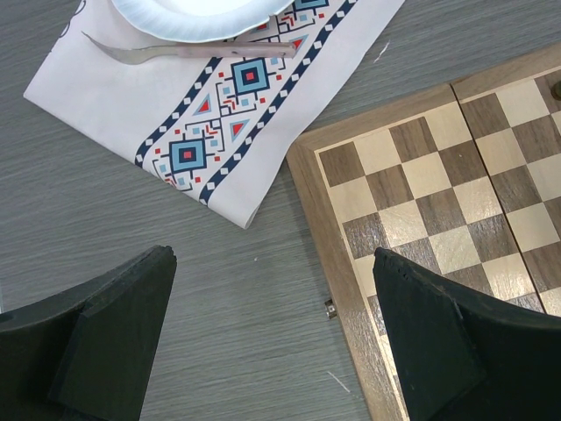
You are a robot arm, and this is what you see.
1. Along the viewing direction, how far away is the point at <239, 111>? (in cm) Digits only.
32.1
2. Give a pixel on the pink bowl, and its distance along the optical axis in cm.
No pink bowl in this image
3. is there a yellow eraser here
No
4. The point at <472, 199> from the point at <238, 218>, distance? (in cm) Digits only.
18.7
